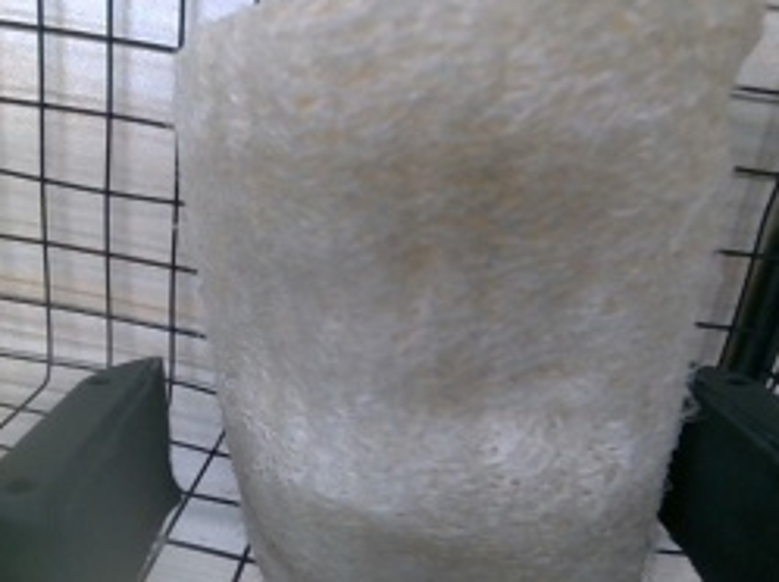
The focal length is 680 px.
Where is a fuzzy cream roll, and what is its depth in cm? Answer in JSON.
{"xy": [455, 139], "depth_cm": 4.7}
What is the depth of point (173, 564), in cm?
15.8
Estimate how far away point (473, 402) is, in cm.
5.7
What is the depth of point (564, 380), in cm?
5.7
